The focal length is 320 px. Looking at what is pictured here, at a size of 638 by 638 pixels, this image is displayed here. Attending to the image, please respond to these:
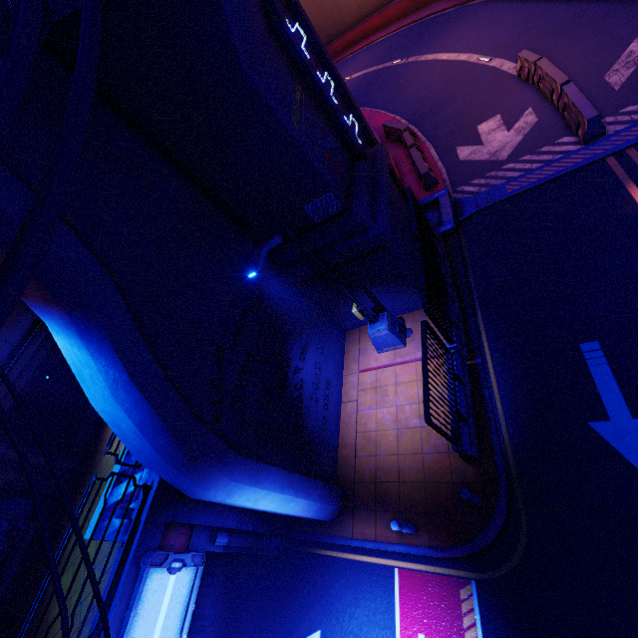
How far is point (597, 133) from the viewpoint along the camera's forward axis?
10367mm

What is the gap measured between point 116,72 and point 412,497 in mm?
11695

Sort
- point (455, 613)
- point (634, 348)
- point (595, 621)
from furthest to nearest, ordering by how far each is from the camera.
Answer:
point (634, 348) → point (455, 613) → point (595, 621)

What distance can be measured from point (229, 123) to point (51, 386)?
10812 millimetres

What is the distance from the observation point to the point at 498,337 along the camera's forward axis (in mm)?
9125

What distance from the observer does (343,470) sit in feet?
31.9

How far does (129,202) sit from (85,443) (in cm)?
940

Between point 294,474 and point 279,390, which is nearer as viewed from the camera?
point 294,474

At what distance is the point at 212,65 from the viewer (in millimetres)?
6184

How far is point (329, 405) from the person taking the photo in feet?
34.3

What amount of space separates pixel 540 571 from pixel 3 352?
585 inches

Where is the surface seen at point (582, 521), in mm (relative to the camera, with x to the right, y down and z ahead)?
(5198, 3999, 6289)

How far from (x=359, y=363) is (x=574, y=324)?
6.24m

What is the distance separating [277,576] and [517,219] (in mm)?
13610

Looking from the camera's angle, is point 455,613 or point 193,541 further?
point 193,541

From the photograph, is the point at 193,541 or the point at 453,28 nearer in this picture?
the point at 193,541

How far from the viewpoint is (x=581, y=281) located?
337 inches

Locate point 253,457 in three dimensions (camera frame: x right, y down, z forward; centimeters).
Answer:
(-153, 324, 749)

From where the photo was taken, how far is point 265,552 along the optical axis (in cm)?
937

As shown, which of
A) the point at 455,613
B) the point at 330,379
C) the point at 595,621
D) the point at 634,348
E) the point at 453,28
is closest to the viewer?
the point at 595,621

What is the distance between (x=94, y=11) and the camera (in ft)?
11.4

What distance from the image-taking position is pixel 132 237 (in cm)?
654

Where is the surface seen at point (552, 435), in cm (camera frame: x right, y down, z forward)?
(532, 264, 726)
